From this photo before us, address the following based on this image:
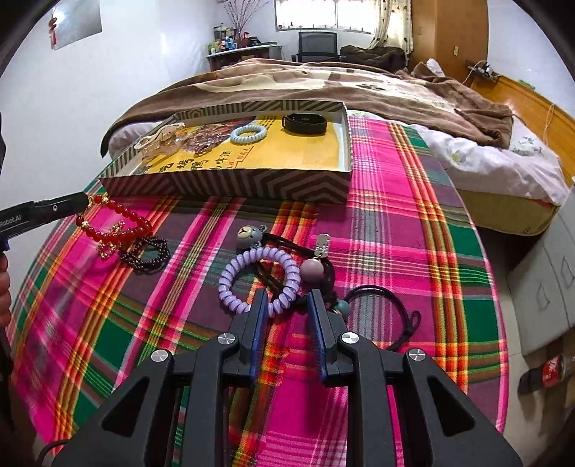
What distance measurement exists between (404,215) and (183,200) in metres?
0.22

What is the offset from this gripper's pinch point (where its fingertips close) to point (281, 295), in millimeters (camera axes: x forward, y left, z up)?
(1, 4, 4)

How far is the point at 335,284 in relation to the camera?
14.3 centimetres

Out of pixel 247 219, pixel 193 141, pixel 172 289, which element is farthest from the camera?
pixel 193 141

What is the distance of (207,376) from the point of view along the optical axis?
56 millimetres

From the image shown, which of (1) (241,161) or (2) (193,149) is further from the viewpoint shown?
(2) (193,149)

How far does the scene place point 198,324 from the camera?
0.13m

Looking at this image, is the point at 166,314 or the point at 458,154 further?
the point at 458,154

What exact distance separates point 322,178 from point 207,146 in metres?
0.20

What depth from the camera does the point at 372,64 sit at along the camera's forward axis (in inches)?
58.74

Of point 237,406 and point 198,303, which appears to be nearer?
point 237,406

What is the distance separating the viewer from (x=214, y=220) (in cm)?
19.0

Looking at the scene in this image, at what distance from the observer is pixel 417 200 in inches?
7.60

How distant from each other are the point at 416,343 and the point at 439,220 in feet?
0.41

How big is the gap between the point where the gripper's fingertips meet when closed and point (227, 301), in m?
0.04

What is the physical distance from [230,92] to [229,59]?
193.5 cm

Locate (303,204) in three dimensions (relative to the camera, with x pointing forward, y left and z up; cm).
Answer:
(19.4, -1.5, 3.2)

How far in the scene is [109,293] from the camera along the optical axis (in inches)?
5.67

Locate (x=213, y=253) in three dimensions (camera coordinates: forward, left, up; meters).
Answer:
(0.167, 0.057, -0.010)

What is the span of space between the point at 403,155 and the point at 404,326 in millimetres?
233

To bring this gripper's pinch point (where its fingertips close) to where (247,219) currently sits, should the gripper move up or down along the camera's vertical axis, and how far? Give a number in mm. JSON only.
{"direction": "up", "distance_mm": 55}

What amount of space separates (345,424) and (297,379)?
0.129 ft

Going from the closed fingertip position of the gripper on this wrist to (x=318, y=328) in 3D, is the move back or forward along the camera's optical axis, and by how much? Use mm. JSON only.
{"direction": "back", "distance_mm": 40}

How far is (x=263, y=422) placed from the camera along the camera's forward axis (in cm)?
8.9

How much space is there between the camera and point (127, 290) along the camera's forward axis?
146mm

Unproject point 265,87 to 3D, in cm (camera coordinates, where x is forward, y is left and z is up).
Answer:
(70.5, 8.1, 59.6)

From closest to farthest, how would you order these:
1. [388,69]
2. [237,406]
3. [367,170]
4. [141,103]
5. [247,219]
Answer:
[237,406] → [247,219] → [367,170] → [141,103] → [388,69]
